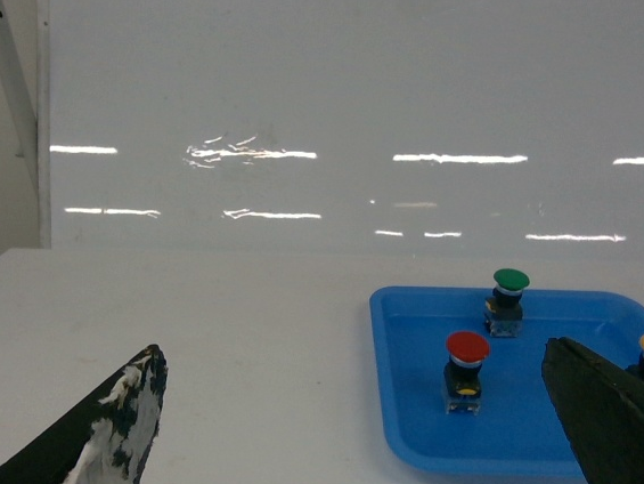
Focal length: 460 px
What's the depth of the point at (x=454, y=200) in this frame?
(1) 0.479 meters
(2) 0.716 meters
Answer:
2
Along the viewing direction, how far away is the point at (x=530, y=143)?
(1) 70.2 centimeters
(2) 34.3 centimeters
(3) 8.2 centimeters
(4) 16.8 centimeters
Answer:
1
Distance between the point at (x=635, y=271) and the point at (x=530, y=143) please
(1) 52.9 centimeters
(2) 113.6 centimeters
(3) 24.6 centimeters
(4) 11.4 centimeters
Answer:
3
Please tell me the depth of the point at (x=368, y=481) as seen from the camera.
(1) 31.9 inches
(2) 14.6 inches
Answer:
2
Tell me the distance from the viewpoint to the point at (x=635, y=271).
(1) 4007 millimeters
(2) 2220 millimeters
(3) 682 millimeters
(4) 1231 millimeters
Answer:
3
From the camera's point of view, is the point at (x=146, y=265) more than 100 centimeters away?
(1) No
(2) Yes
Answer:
1
